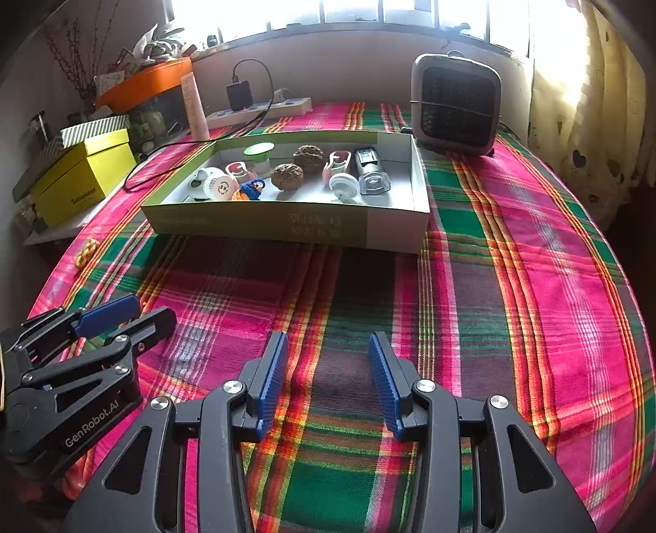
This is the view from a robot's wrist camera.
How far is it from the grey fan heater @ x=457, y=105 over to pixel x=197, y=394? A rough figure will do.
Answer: 0.37 metres
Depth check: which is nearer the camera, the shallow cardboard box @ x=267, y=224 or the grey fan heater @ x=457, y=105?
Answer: The shallow cardboard box
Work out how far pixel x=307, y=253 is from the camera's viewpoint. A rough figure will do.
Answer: 0.17 metres
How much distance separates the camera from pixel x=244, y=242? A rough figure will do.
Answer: 0.19 metres
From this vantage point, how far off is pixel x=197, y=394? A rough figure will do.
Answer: 0.11 metres
